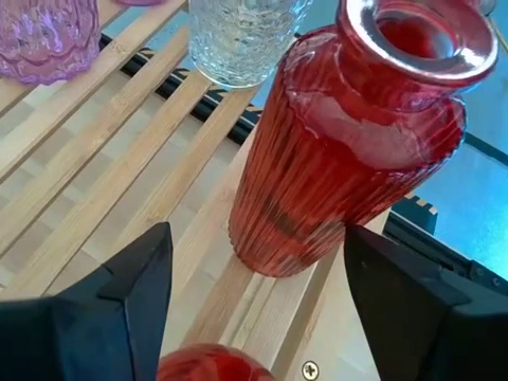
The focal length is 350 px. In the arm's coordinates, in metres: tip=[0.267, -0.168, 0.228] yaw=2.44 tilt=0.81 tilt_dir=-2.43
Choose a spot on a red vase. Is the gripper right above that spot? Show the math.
Red vase: at (361, 127)
Where the gripper would land: (228, 287)
Gap right in the picture ≈ 0.015 m
Gap up in the picture ≈ 0.021 m
Picture right, in the arm's axes = (cos(yaw), sin(yaw)) = (cos(2.44), sin(2.44)) = (-0.764, 0.645)
Picture up, in the arm's axes = (-sin(yaw), cos(yaw)) = (-0.645, -0.764)
Move = gap right × picture right + gap up × picture up = 0.015 × (-0.764, 0.645) + 0.021 × (-0.645, -0.764) = (-0.025, -0.006) m
Goal = tip + move = (0.267, -0.168) + (-0.025, -0.006) = (0.242, -0.174) m
Length of the move = √((-0.025)² + (-0.006)²) = 0.026 m
Lined up (within 0.02 m)? 0.026 ≥ 0.02, so no
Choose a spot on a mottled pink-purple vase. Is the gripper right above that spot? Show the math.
Mottled pink-purple vase: at (36, 36)
Where the gripper would land: (228, 287)
Gap right in the picture ≈ -0.103 m
Gap up in the picture ≈ 0.112 m
Picture right, in the arm's axes = (cos(yaw), sin(yaw)) = (cos(2.44), sin(2.44)) = (-0.764, 0.645)
Picture up, in the arm's axes = (-sin(yaw), cos(yaw)) = (-0.645, -0.764)
Move = gap right × picture right + gap up × picture up = -0.103 × (-0.764, 0.645) + 0.112 × (-0.645, -0.764) = (0.006, -0.152) m
Goal = tip + move = (0.267, -0.168) + (0.006, -0.152) = (0.273, -0.320) m
Length of the move = √(0.006² + (-0.152)²) = 0.152 m
Lined up (within 0.02 m)? 0.152 ≥ 0.02, so no
